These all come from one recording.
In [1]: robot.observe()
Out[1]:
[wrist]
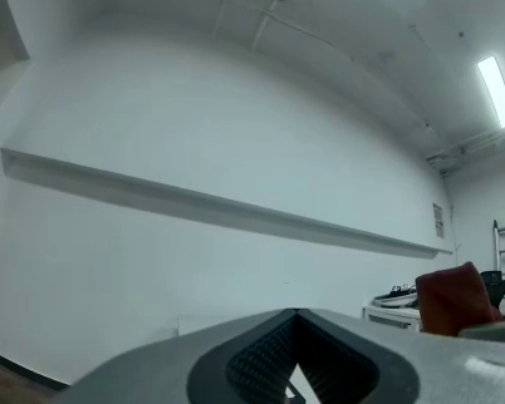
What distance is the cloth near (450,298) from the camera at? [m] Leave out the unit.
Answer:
0.10
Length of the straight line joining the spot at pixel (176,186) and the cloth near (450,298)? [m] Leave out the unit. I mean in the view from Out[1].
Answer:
1.16
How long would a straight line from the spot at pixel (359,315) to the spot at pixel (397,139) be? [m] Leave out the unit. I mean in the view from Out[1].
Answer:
2.31
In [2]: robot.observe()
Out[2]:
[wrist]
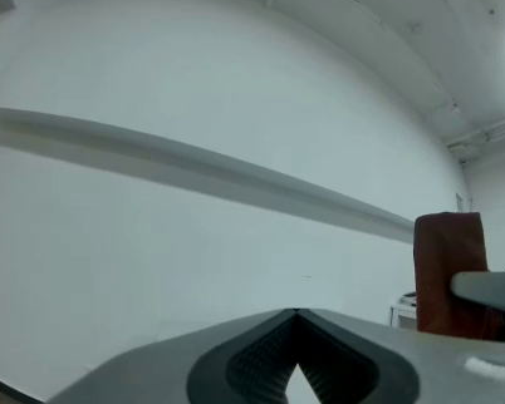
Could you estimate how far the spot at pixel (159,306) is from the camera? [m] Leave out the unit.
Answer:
0.71
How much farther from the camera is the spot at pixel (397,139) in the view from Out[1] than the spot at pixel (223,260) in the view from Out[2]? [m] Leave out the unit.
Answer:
1.24
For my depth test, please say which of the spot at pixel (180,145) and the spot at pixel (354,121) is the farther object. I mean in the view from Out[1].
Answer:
spot at pixel (354,121)
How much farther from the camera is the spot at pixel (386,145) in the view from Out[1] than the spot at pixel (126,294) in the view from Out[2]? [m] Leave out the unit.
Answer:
1.23
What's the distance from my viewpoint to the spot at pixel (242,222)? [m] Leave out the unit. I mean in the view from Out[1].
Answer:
1.27
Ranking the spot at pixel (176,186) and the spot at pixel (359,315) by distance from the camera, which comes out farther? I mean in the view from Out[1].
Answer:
spot at pixel (359,315)
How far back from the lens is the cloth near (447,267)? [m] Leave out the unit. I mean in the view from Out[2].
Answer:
0.11
